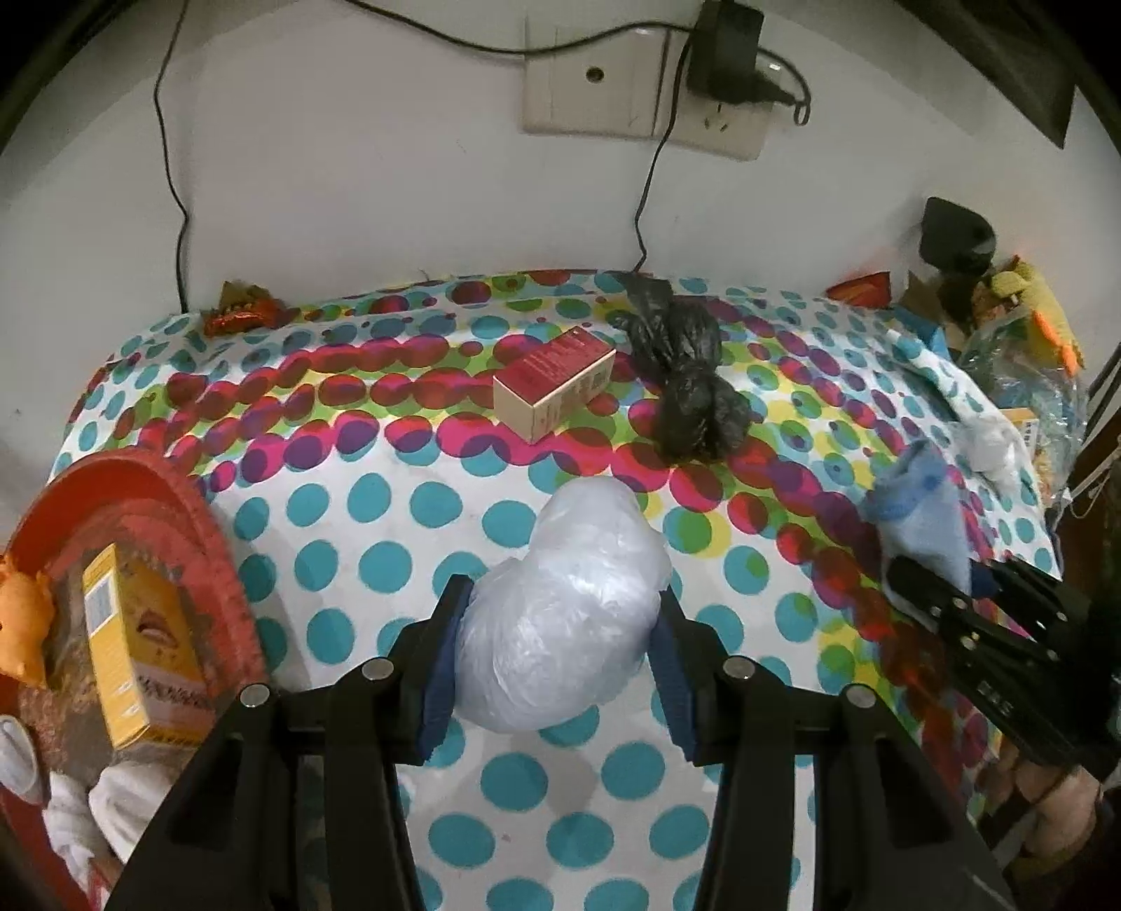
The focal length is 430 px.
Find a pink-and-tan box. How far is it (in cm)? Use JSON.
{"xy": [553, 382], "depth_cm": 20.1}
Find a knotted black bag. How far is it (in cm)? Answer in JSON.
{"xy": [683, 378], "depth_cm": 20.2}
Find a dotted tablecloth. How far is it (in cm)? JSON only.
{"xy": [336, 532], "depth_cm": 18.1}
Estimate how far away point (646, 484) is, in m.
0.21
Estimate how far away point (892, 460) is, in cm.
23.0
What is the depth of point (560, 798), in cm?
12.7
